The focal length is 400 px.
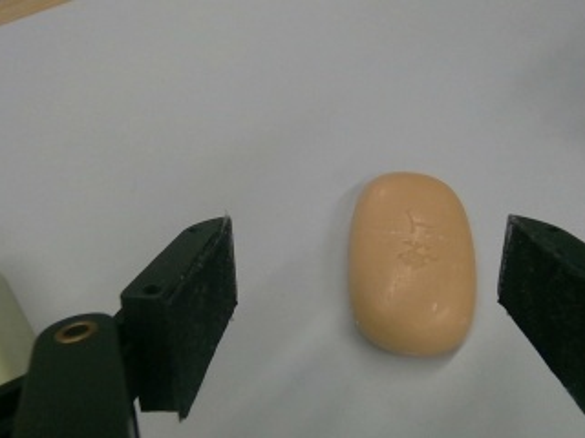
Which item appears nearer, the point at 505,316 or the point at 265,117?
the point at 505,316

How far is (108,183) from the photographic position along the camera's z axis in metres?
0.22

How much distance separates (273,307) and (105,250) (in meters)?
0.09

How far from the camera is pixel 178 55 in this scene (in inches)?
11.20

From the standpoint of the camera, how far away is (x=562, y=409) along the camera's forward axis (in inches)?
6.01

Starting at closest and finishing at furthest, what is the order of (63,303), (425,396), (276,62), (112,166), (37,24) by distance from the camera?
(425,396) → (63,303) → (112,166) → (276,62) → (37,24)

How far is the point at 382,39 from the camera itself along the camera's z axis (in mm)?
292

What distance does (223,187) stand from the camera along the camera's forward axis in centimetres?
22.0

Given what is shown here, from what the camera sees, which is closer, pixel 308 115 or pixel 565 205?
pixel 565 205

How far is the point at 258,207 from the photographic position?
0.696 feet

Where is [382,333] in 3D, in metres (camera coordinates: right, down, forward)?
(0.037, 0.046, 0.158)

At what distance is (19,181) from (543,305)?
9.92 inches

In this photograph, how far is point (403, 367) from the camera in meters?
0.17

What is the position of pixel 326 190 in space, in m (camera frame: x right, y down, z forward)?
(0.019, -0.016, 0.217)

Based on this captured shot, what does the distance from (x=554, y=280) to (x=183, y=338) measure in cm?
7.3

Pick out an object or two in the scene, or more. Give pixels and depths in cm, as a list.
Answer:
- soap [410, 260]: 16.6 cm

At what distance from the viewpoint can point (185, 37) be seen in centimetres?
29.6

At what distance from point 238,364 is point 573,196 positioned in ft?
0.65
